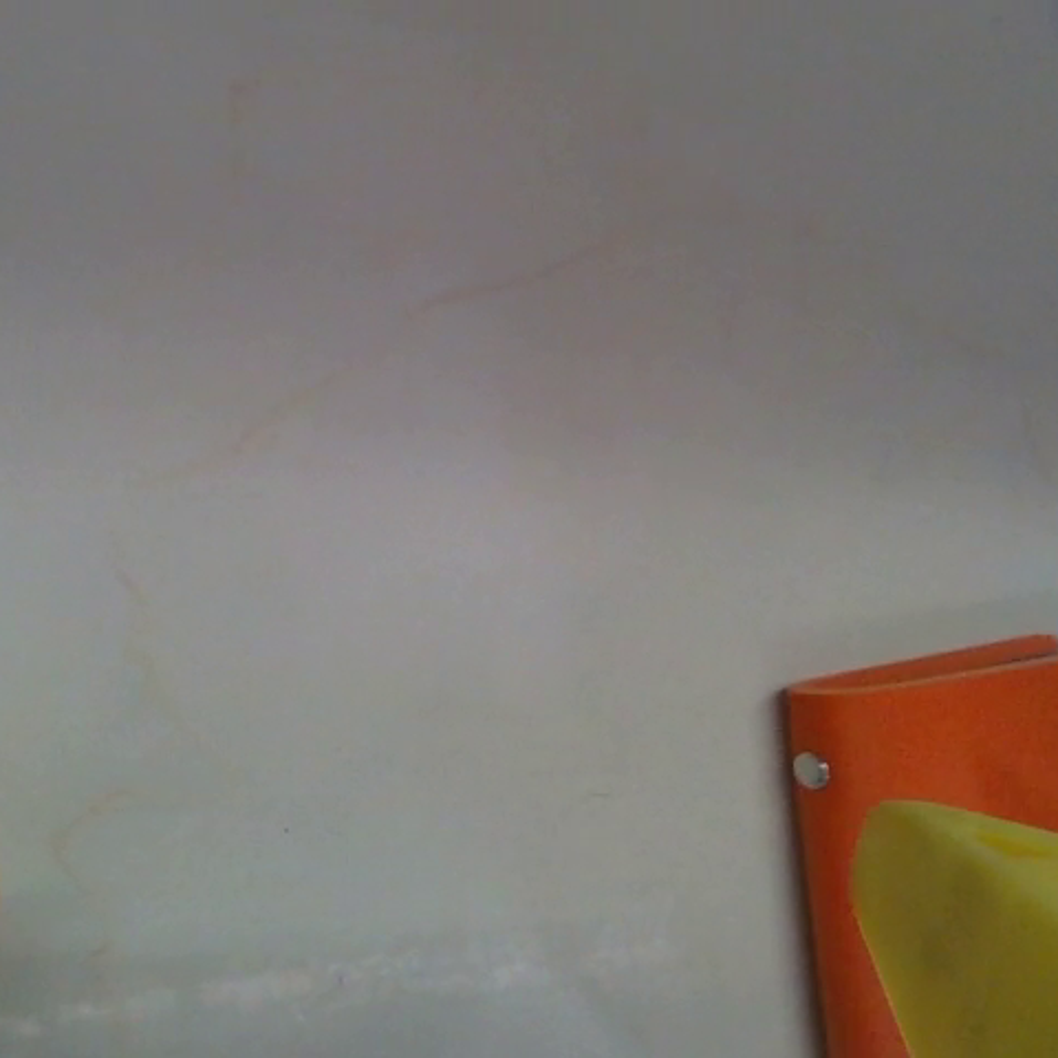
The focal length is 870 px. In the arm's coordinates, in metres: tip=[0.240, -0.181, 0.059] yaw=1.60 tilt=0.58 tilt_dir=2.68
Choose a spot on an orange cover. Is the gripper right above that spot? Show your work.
Orange cover: pixel (992, 728)
Going straight down, the gripper lands at: (332, 765)
Error right in the picture ≈ 0.115 m
Error up in the picture ≈ 0.001 m
Picture right, in the arm's axes = (cos(yaw), sin(yaw)) = (cos(1.60), sin(1.60)) = (-0.029, 1.000)
Picture up, in the arm's axes = (-sin(yaw), cos(yaw)) = (-1.000, -0.029)
Move = error right × picture right + error up × picture up = 0.115 × (-0.029, 1.000) + 0.001 × (-1.000, -0.029) = (-0.004, 0.115) m
New position = tip + move = (0.240, -0.181) + (-0.004, 0.115) = (0.236, -0.066) m
Length of the move = √((-0.004)² + 0.115²) = 0.115 m
Lined up (within 0.02 m)? 0.115 ≥ 0.02, so no
